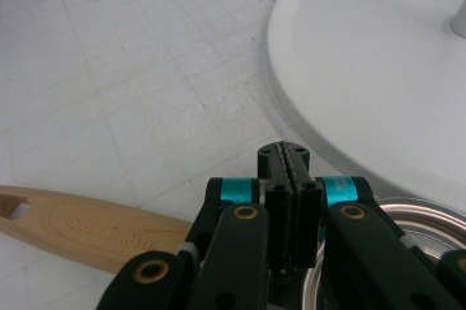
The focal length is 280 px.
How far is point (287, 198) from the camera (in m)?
0.073
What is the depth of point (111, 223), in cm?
10.0
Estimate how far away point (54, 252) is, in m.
0.104
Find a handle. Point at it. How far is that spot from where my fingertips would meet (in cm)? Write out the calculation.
Where the fingertips would meet: pixel (273, 172), depth ≈ 11.2 cm
Handle: pixel (96, 231), depth ≈ 9.8 cm
Forward = object depth - fingertip depth = 9.8 - 11.2 = -1.4 cm
Right of the fingertips ≈ -6.3 cm
Down from the fingertips ≈ 2.0 cm
Total distance = sqrt(forward^2 + right^2 + down^2) = sqrt((-1.4)^2 + (-6.3)^2 + 2.0^2) = 6.8 cm
